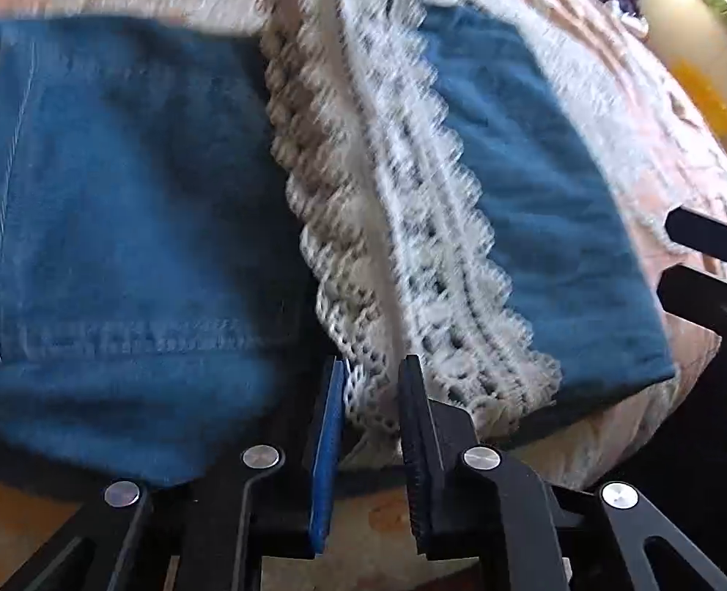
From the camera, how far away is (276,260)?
135 millimetres

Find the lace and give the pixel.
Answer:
[369,405]

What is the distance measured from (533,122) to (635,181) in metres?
0.114

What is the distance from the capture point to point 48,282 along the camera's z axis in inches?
3.51

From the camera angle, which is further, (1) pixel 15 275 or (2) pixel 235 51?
(2) pixel 235 51

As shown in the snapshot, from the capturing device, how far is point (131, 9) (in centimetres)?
17.0

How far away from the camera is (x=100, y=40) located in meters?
0.122

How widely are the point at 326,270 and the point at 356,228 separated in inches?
0.66

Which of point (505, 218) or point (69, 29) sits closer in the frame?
point (69, 29)

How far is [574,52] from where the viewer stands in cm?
33.5

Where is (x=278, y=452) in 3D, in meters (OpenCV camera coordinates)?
(-0.016, 0.029, 0.079)

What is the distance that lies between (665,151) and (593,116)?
110 millimetres

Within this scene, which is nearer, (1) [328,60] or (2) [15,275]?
(2) [15,275]

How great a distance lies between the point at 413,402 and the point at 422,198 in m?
0.079

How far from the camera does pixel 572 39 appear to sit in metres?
0.362

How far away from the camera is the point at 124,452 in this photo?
0.287ft

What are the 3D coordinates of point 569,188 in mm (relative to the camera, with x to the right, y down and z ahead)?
(103, -52, 204)

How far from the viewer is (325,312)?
0.130 m
